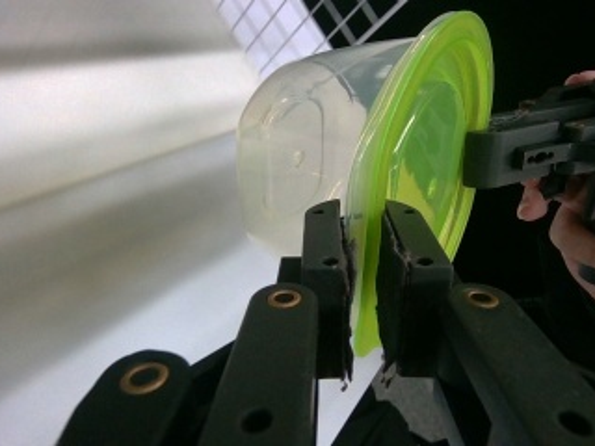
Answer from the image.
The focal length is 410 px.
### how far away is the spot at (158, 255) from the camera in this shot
280 millimeters.

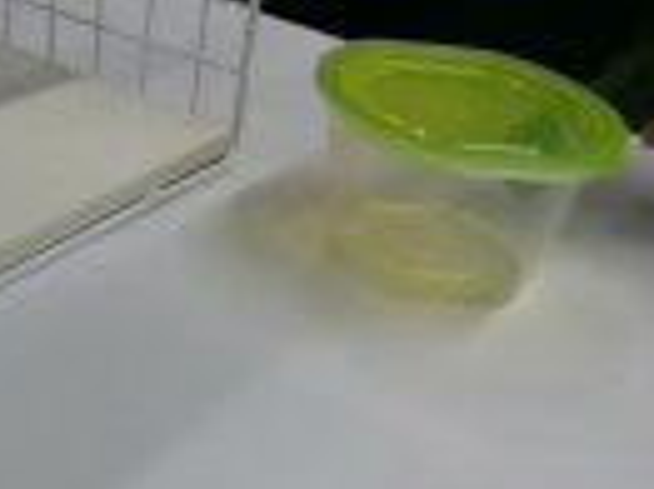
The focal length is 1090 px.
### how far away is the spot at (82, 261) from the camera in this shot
356 millimeters.

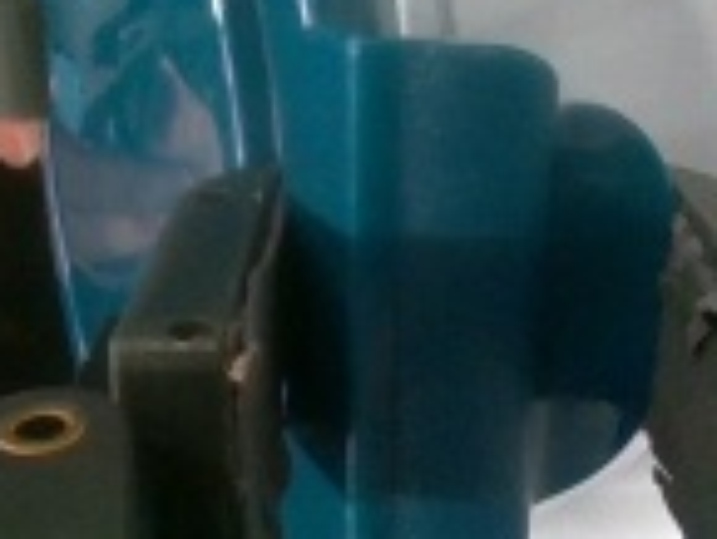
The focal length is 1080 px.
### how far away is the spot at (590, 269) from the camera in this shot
96 millimeters.

